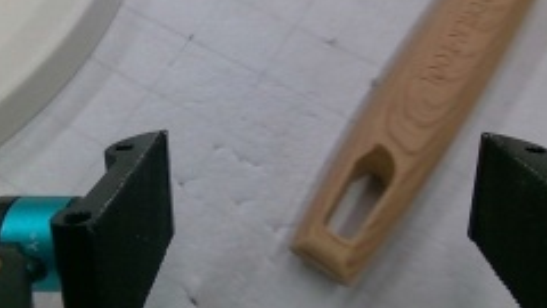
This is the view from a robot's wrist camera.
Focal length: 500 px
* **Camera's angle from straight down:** 25°
